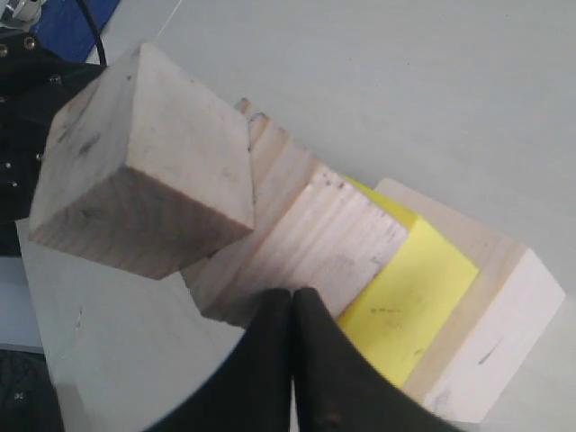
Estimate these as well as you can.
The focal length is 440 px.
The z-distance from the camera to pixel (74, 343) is 519 mm.
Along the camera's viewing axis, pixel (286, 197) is 120 mm out.
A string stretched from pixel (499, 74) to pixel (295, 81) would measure 200 mm.
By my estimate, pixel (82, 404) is 461 mm from the camera.
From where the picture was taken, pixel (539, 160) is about 266 mm away.
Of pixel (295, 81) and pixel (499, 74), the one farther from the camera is pixel (295, 81).
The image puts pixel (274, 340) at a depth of 89 mm.
